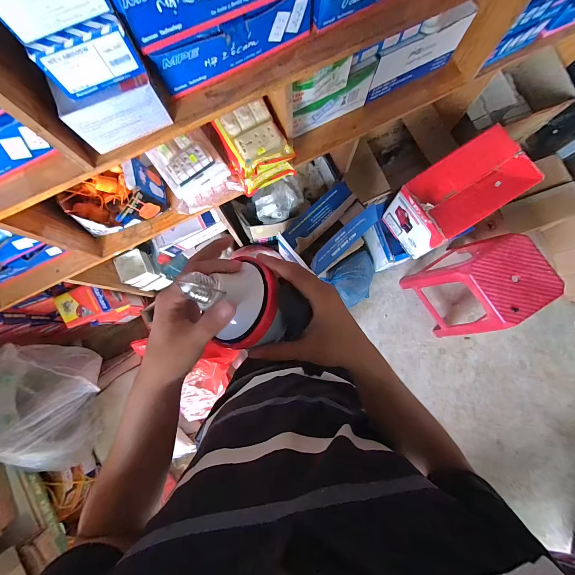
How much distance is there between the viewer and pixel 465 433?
4.160 feet

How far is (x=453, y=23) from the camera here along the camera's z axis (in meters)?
0.654

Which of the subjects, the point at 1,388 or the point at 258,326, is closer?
the point at 258,326

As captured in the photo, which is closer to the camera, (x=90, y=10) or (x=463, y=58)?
(x=90, y=10)

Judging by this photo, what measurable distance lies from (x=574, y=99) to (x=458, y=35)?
24.62 inches

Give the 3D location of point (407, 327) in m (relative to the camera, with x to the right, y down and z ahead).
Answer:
(0.594, 0.197, 1.358)

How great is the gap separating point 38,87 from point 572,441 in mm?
2128

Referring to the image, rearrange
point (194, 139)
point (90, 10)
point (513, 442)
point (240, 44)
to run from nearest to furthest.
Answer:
point (90, 10), point (240, 44), point (194, 139), point (513, 442)

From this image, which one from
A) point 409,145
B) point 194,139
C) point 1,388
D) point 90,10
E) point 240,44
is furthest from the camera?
point 409,145

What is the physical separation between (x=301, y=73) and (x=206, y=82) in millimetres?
181

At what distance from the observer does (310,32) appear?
19.94 inches

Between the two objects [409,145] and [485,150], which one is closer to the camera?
[485,150]

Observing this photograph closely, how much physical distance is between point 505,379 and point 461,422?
0.295m

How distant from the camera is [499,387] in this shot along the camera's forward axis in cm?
128.7

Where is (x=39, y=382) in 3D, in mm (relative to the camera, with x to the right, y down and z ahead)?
(-885, 337, 976)

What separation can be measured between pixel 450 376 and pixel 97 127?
5.132ft

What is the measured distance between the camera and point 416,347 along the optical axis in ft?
4.408

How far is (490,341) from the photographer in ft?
4.317

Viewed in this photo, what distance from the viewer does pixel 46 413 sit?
2.926 ft

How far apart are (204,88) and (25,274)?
691 mm

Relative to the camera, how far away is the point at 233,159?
660 millimetres

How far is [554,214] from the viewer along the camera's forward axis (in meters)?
1.196

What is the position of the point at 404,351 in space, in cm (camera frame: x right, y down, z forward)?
(57.4, 31.2, 134.3)
